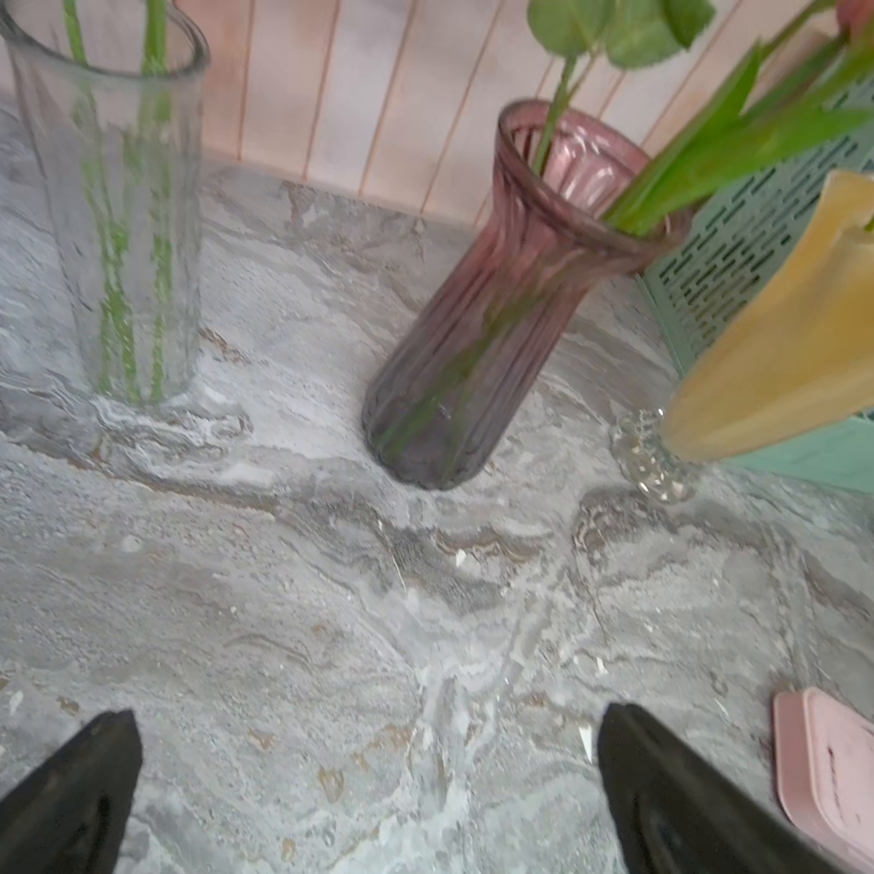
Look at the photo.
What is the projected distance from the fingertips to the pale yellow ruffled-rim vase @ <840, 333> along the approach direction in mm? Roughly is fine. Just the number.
222
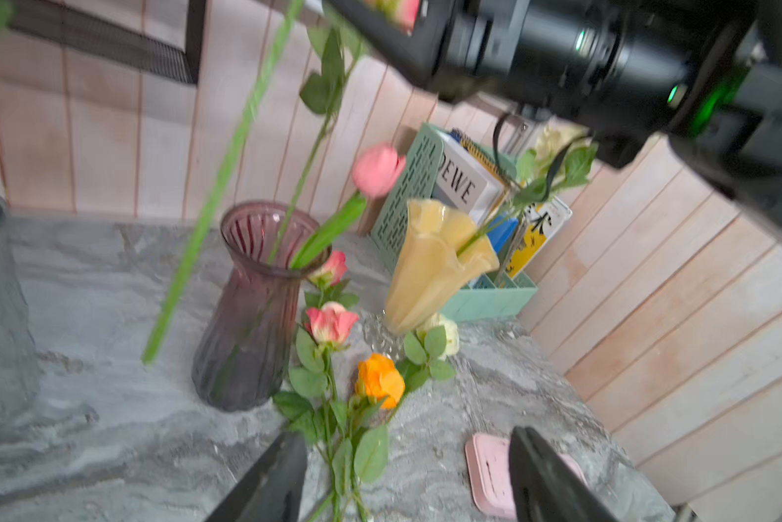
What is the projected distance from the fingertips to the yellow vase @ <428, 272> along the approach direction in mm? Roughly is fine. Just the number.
318
